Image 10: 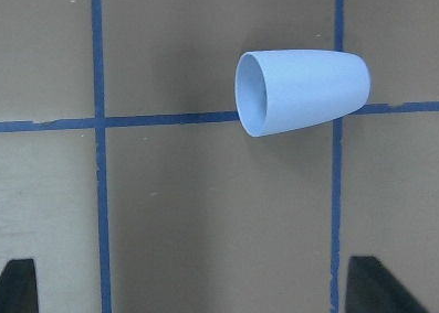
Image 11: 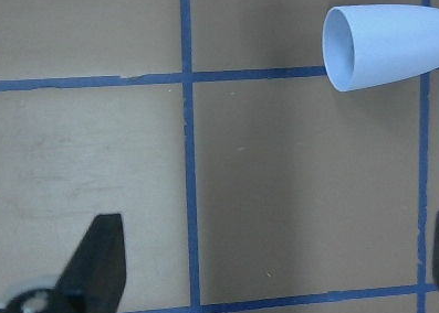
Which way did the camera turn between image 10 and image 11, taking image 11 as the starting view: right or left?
right

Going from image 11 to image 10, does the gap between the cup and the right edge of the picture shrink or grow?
grow

